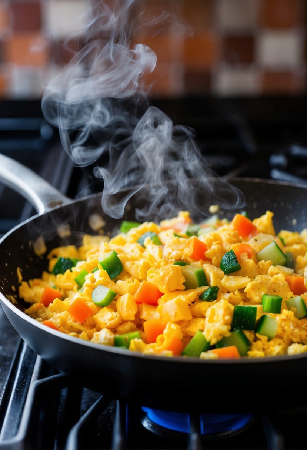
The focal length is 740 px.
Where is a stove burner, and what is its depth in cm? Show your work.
Pixel: (206, 424)
Endpoints: (142, 422), (249, 425)
Apparent span = √((249 − 142)² + (425 − 422)²) = 107 px
Physical span ≈ 6.8 cm
Depth = focal length × physical span / apparent span = 740 × 6.8 / 107 = 47.0 cm
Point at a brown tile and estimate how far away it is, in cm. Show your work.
Pixel: (282, 82)
Endpoints: (260, 81), (305, 82)
Apparent span = √((305 − 260)² + (82 − 81)²) = 45 px
Physical span ≈ 8.0 cm
Depth = focal length × physical span / apparent span = 740 × 8.0 / 45 = 131.6 cm
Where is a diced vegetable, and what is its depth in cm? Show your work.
Pixel: (236, 341)
Endpoints: (217, 342), (250, 343)
Apparent span = √((250 − 217)² + (343 − 342)²) = 33 px
Physical span ≈ 2.1 cm
Depth = focal length × physical span / apparent span = 740 × 2.1 / 33 = 47.1 cm
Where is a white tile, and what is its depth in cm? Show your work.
Pixel: (279, 48)
Endpoints: (256, 49), (303, 48)
Apparent span = √((303 − 256)² + (49 − 48)²) = 47 px
Physical span ≈ 8.2 cm
Depth = focal length × physical span / apparent span = 740 × 8.2 / 47 = 129.1 cm
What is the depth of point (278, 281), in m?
0.525
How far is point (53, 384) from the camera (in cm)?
45.5
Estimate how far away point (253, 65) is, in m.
1.318
